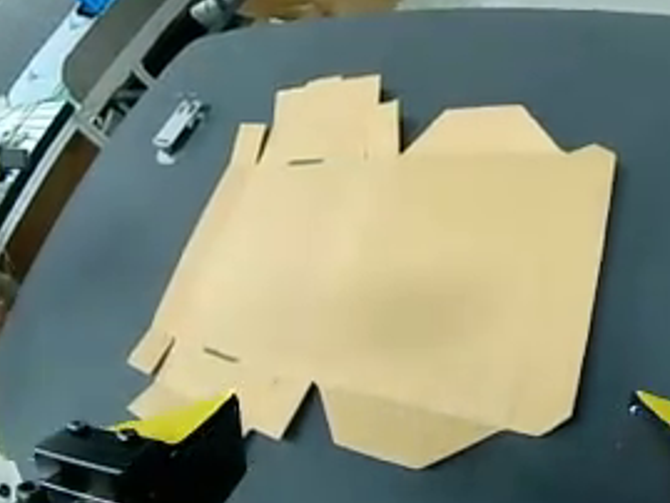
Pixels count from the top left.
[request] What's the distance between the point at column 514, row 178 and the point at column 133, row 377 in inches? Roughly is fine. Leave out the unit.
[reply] 16
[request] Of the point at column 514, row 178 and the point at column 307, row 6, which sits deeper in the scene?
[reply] point at column 307, row 6
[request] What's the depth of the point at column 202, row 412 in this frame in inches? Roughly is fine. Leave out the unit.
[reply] 4
